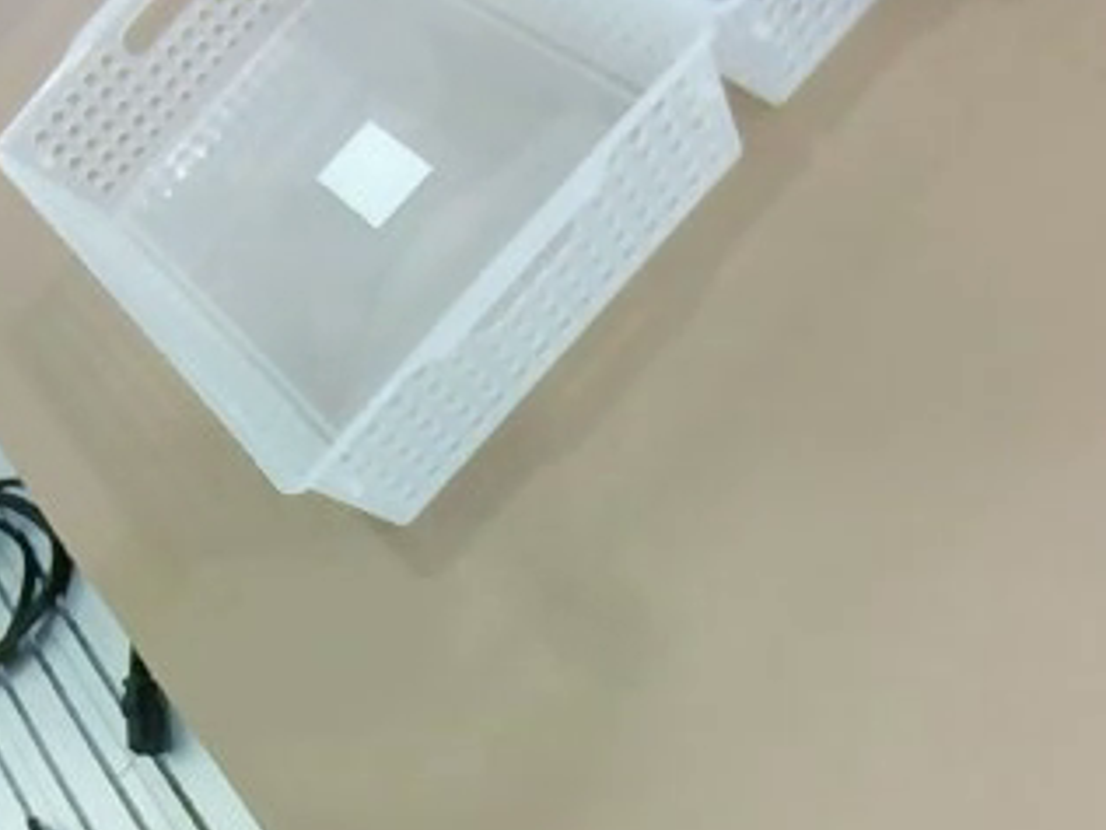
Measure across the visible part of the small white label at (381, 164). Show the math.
Real size ≈ 3.7 cm
Edges: (347, 205), (401, 142)
Size in pixels = √((401 - 347)² + (205 - 142)²) = 83 px
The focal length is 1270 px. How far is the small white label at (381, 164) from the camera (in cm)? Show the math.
Depth = focal length · real size / size in pixels = 1270 · 3.7 / 83 = 56.6 cm
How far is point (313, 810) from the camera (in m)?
0.462
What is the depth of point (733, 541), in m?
0.408
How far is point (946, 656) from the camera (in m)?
0.360
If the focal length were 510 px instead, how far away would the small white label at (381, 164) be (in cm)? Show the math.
Depth = focal length · real size / size in pixels = 510 · 3.7 / 83 = 22.7 cm
